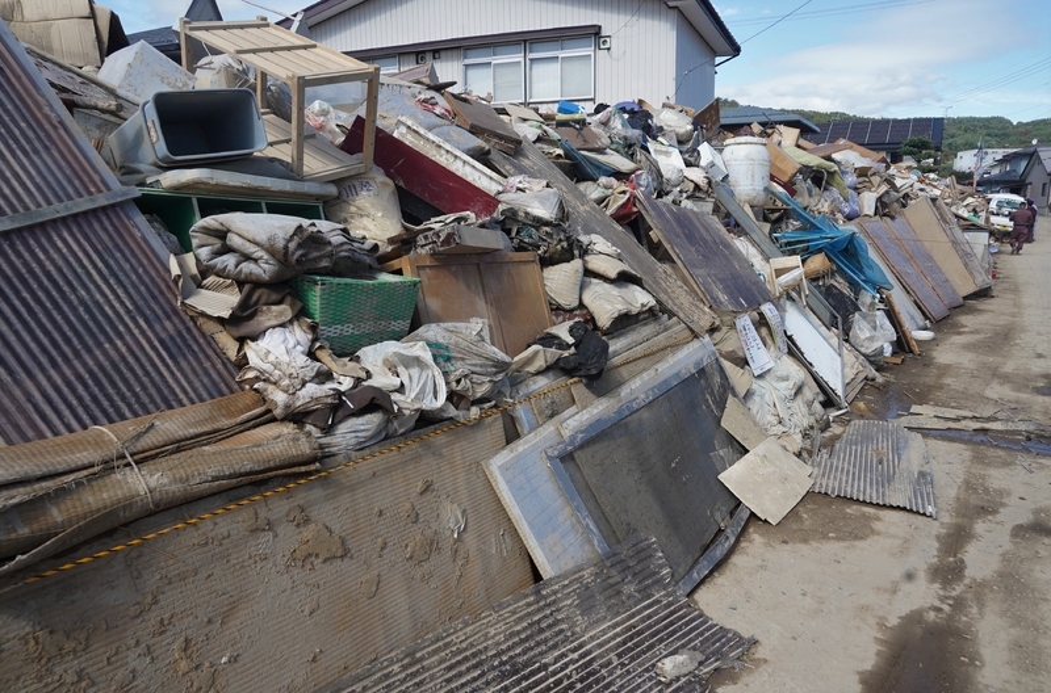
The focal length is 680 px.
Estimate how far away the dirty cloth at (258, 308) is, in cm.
278.1
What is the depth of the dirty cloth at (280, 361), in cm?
269.5
